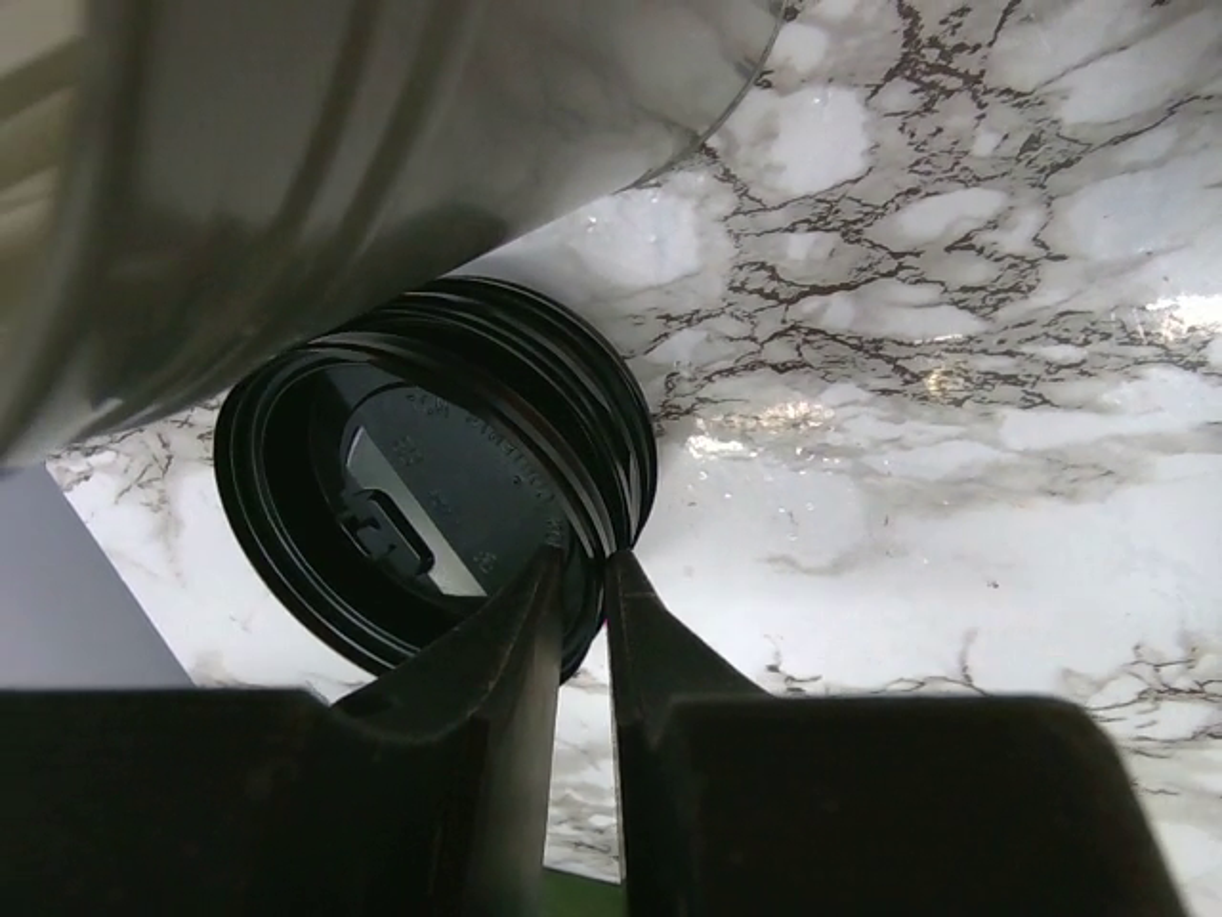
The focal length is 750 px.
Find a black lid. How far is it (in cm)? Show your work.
Pixel: (461, 430)
Edges: (215, 472), (654, 481)
Size in pixels = √((654 - 215)² + (481 - 472)²) = 439 px
True size ≈ 10.8 cm
Depth = focal length · true size / size in pixels = 750 · 10.8 / 439 = 18.5 cm
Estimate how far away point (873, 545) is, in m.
0.197
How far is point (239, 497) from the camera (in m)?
0.185
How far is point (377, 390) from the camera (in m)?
0.173
